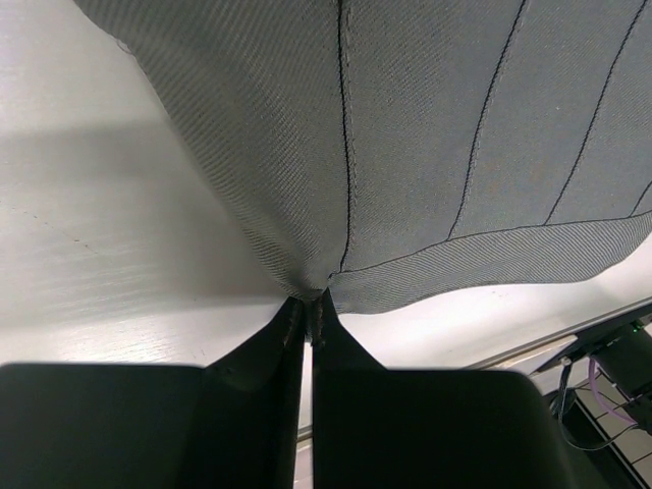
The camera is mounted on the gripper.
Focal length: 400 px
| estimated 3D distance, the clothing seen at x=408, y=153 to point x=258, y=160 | 1.8 inches |
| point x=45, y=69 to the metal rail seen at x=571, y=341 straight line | 18.1 inches |
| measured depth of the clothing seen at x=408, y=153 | 4.6 inches |
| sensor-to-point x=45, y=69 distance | 2.6 inches |
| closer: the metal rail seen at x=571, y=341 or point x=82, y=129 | point x=82, y=129 |
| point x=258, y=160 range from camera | 3.9 inches |
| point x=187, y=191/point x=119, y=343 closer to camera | point x=187, y=191 |
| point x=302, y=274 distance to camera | 5.4 inches |
